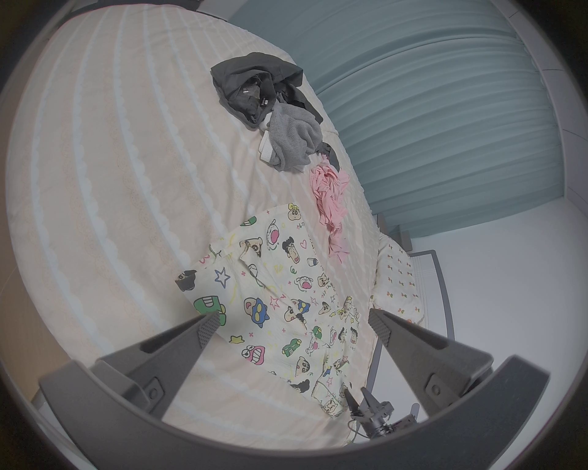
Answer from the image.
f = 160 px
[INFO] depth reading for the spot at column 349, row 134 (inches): 48.4
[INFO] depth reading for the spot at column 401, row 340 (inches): 2.2
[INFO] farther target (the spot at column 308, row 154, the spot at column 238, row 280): spot at column 308, row 154
